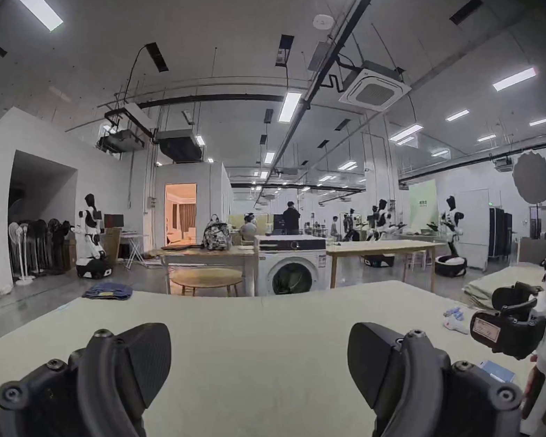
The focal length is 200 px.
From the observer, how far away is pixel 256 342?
58.3cm

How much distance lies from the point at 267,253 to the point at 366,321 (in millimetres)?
984

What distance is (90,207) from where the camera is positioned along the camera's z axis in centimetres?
257.1

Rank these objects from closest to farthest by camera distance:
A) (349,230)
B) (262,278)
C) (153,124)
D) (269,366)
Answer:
1. (269,366)
2. (262,278)
3. (153,124)
4. (349,230)

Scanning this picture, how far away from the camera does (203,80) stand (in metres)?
4.666

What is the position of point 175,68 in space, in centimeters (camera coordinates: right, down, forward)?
(-255.5, -423.3, 402.6)

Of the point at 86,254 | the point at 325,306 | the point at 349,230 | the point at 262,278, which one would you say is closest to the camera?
the point at 325,306

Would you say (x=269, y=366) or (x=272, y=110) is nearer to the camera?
(x=269, y=366)

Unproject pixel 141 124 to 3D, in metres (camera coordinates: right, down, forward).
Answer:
(-3.236, -2.453, 3.931)

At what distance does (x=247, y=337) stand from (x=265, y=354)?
0.387ft

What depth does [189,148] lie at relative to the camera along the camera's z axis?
531.7 cm

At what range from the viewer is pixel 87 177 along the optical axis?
3.443 m

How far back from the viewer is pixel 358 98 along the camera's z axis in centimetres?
308.1

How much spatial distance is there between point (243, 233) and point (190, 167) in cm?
293.2

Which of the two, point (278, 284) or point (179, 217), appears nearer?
point (278, 284)

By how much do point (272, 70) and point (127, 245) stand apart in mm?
6345

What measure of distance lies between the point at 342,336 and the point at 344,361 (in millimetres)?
148

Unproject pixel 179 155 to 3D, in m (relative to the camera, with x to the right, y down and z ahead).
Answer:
(-2.881, -2.014, 5.560)

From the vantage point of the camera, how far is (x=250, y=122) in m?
7.703

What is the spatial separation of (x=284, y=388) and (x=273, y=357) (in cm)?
13.4

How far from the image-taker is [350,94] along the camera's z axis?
3.010 meters

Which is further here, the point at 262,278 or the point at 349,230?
the point at 349,230

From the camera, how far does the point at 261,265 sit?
5.129 feet
